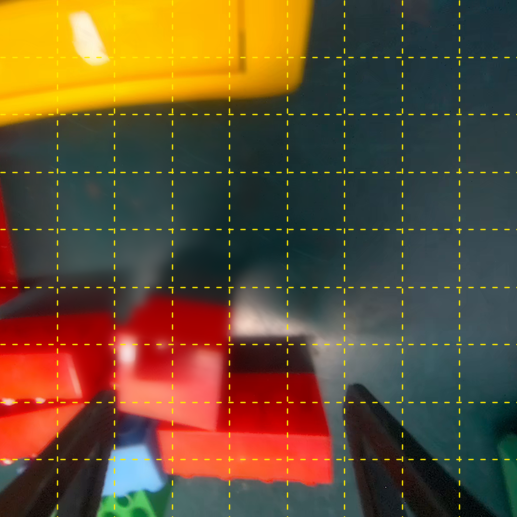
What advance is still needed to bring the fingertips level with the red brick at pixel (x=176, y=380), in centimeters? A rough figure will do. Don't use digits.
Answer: one centimetre
